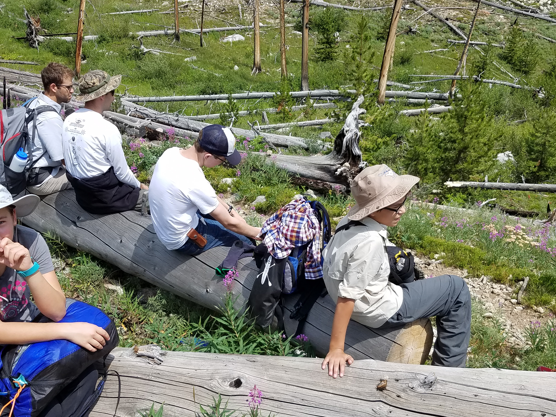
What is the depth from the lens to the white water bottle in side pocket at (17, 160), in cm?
512.9
